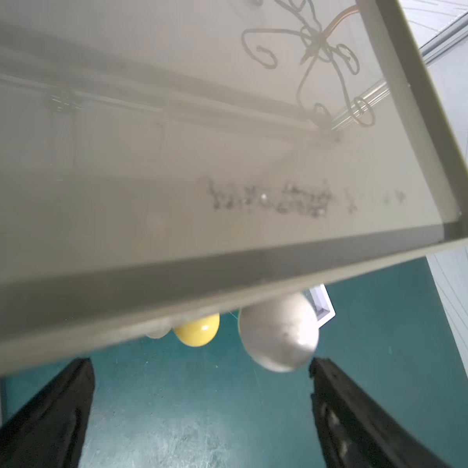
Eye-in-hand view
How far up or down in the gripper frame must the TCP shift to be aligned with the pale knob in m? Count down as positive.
-0.018
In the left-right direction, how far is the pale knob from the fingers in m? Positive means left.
-0.025
